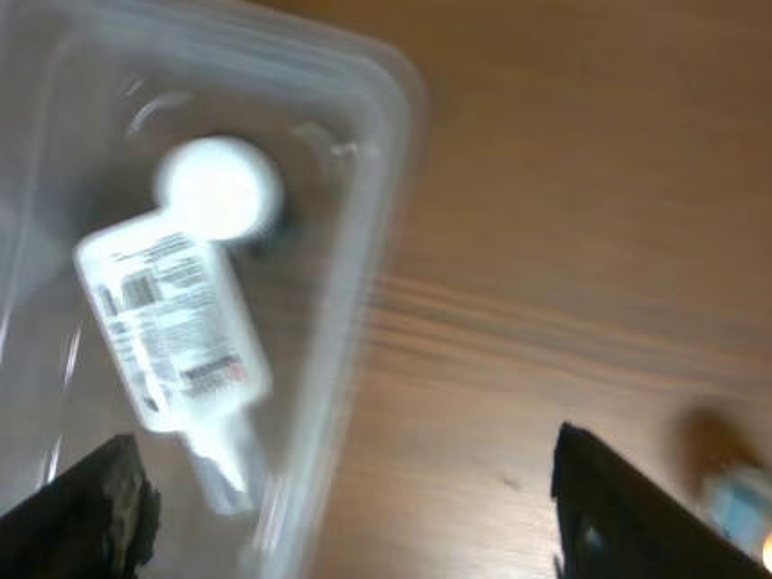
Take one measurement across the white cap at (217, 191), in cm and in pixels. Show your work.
True size ≈ 3.0 cm
Endpoints: (185, 226), (258, 149)
Size in the image = √((258 − 185)² + (226 − 149)²) = 106 px
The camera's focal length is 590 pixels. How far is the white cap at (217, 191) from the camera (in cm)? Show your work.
Depth = focal length × true size ÷ size in the image = 590 × 3.0 ÷ 106 = 16.7 cm
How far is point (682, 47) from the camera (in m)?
0.274
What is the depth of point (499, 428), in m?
0.294
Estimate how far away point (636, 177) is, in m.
0.281
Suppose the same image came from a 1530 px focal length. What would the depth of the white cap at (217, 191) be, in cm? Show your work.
Depth = focal length × true size ÷ size in the image = 1530 × 3.0 ÷ 106 = 43.3 cm
